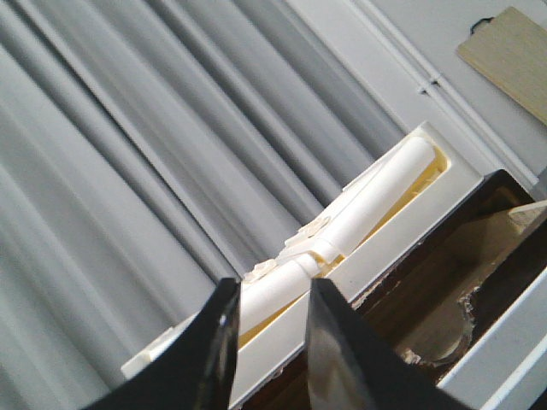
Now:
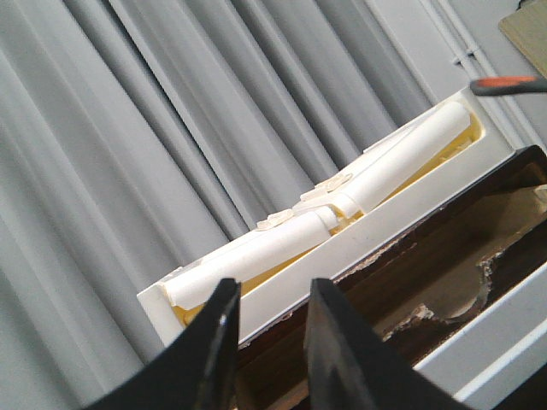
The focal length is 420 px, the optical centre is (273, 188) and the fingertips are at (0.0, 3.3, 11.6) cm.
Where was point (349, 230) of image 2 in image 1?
[332, 275]
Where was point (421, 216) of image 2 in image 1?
[402, 253]
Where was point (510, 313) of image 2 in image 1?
[497, 348]
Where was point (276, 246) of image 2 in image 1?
[261, 299]
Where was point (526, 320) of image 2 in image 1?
[513, 354]
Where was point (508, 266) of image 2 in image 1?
[488, 299]
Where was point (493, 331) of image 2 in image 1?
[482, 369]
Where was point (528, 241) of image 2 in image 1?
[504, 271]
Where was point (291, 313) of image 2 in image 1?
[281, 370]
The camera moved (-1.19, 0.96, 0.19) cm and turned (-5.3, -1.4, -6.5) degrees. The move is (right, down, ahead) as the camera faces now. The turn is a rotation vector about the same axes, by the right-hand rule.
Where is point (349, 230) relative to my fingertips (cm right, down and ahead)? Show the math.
In image 1: (332, 275)
Lens distortion: small
Without the rotation = (332, 275) rotated by (5.3, 1.4, 6.5) degrees = (334, 242)
Shift in x = 334 - 349 = -15 px
Pixels from centre = 334 - 273 = 61 px
Depth = (focal length * move right - pixels from centre * move ahead) / shift = (420 * (-1.19) - 61 * 0.19) / (-15) = (-499.8 - 11.59) / (-15) = -511.39 / (-15) = 34.1 cm
Right of the camera = (x - centre x) * depth / focal length = (349 - 273) * 34.1 / 420 = 6.2 cm
Down from the camera = (y - centre y) * depth / focal length = (230 - 188) * 34.1 / 420 = 3.4 cm
From the fingertips = (right, down, depth) - fingertips = (6.2, 3.4, 34.1) - (0.0, 3.3, 11.6) = (6.2, 0.1, 22.5) cm
Between the fingers? no
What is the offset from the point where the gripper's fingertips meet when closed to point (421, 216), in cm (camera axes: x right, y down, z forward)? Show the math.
In image 1: (402, 253)
Lens distortion: small
Without the rotation = (402, 253) rotated by (5.3, 1.4, 6.5) degrees = (406, 229)
Shift in x = 406 - 421 = -15 px
Pixels from centre = 406 - 273 = 133 px
Depth = (focal length * move right - pixels from centre * move ahead) / shift = (420 * (-1.19) - 133 * 0.19) / (-15) = (-499.8 - 25.27) / (-15) = -525.07 / (-15) = 35.0 cm
Right of the camera = (x - centre x) * depth / focal length = (421 - 273) * 35.0 / 420 = 12.3 cm
Down from the camera = (y - centre y) * depth / focal length = (216 - 188) * 35.0 / 420 = 2.3 cm
From the fingertips = (right, down, depth) - fingertips = (12.3, 2.3, 35.0) - (0.0, 3.3, 11.6) = (12.3, -1.0, 23.4) cm
Between the fingers? no
